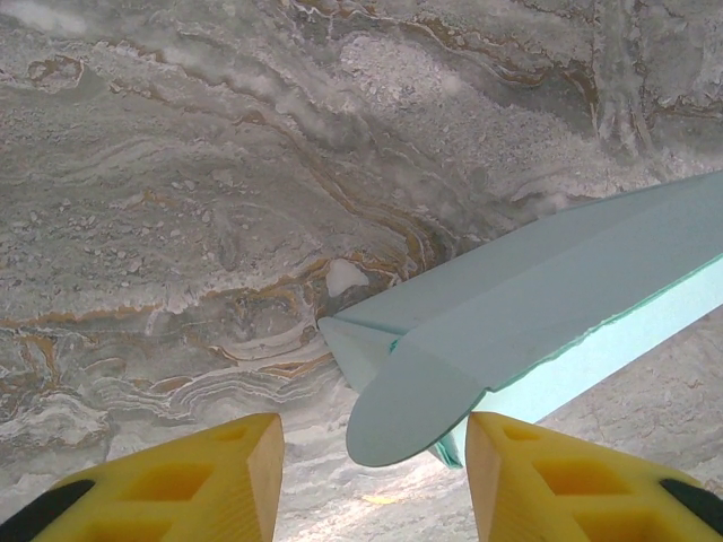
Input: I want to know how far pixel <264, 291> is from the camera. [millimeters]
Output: About 214 mm
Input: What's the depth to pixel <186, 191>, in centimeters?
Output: About 20.8 cm
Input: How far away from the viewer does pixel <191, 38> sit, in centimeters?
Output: About 21.5 cm
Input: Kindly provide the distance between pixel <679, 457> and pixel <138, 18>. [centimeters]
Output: About 38.9 cm
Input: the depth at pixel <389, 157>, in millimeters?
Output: About 238 mm
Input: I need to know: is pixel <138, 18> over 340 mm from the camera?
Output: No
